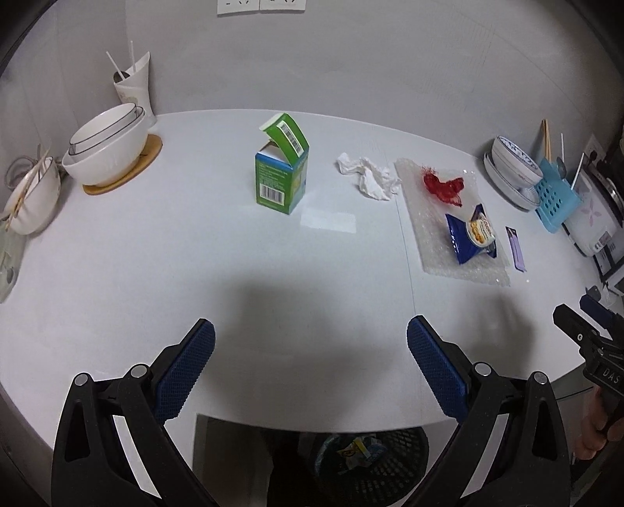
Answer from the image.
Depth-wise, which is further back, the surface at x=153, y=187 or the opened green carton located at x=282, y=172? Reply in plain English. I'd go with the surface at x=153, y=187.
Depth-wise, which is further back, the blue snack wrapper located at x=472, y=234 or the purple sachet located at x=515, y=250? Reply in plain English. I'd go with the purple sachet.
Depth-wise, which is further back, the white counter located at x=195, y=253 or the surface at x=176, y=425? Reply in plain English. I'd go with the white counter located at x=195, y=253.
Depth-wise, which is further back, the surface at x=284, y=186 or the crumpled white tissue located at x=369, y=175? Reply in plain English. I'd go with the crumpled white tissue located at x=369, y=175.
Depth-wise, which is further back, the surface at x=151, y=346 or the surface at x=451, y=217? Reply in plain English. I'd go with the surface at x=451, y=217.
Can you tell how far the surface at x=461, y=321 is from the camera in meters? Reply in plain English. The depth is 0.233 m.
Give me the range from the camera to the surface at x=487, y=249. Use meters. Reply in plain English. The depth is 0.264 m.
